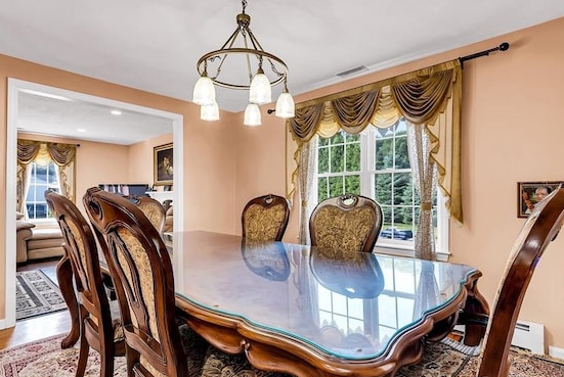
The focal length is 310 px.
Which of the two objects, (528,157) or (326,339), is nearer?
(326,339)

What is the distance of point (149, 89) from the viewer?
12.6 ft

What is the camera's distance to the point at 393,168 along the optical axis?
323 cm

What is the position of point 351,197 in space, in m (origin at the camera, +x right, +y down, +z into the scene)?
(0.49, 0.06, 2.21)

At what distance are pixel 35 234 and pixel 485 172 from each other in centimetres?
684

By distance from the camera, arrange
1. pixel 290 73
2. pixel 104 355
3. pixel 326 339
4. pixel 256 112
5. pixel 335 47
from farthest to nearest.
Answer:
pixel 290 73
pixel 335 47
pixel 256 112
pixel 104 355
pixel 326 339

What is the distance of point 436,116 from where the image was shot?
2767 mm

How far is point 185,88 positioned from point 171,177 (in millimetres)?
3356

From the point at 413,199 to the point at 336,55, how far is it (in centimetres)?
158

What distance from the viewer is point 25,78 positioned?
3.00 m

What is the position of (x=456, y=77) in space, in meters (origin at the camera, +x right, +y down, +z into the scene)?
(1.50, -0.96, 2.68)

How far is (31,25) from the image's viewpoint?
239cm

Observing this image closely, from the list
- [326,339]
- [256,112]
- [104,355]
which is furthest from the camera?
[256,112]

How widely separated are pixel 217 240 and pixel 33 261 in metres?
5.07

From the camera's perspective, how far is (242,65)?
10.5 feet

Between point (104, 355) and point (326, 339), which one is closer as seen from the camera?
point (326, 339)

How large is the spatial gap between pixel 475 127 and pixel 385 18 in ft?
3.89

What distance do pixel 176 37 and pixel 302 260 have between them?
83.0 inches

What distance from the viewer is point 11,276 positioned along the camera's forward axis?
290cm

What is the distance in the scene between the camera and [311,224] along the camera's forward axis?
2.37 meters

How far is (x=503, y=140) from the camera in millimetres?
2508

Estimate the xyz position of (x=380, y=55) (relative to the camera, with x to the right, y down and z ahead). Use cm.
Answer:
(94, -127, 297)

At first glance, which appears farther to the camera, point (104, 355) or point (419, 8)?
point (419, 8)
